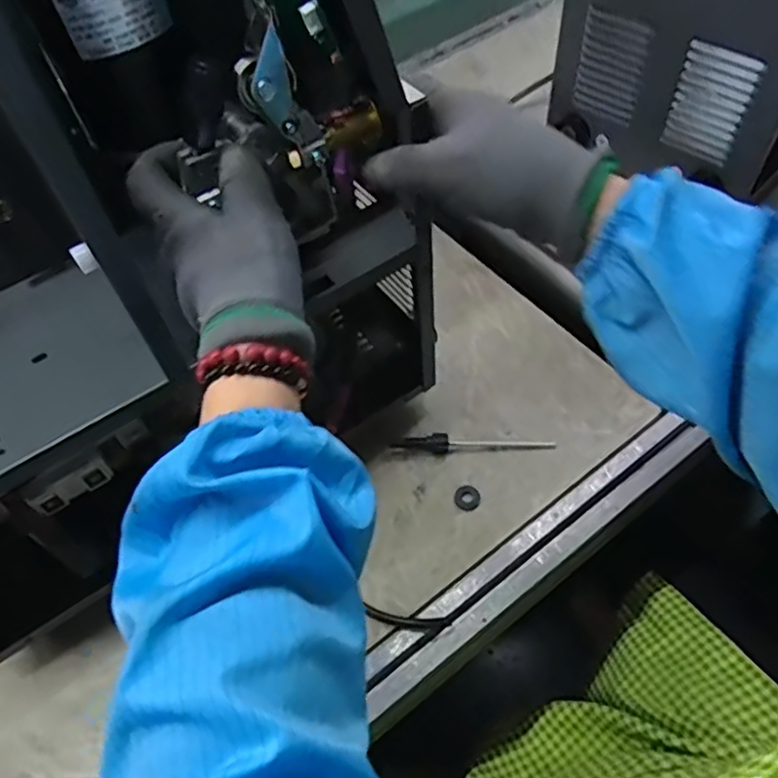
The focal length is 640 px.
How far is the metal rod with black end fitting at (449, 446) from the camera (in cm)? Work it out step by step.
Opposite edges: (389, 444), (555, 444)
True size ≈ 15.0 cm
Size in pixels = 555 − 389 = 166 px
Distance = focal length × true size / size in pixels = 640 × 15.0 / 166 = 57.8 cm
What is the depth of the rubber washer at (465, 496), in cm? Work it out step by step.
Opposite edges: (453, 498), (480, 498)
True size ≈ 2.4 cm
Size in pixels = 480 − 453 = 27 px
Distance = focal length × true size / size in pixels = 640 × 2.4 / 27 = 56.9 cm
